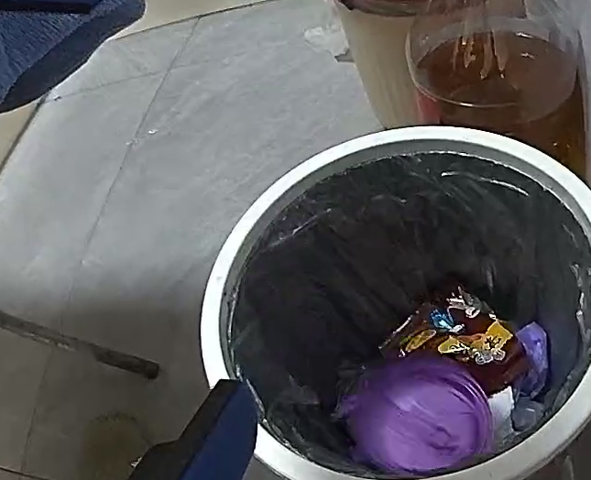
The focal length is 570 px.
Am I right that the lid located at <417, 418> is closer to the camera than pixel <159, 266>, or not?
Yes
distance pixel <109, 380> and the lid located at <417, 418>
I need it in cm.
44.1
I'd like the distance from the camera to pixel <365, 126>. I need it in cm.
80.4
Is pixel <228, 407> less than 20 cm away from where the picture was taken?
Yes
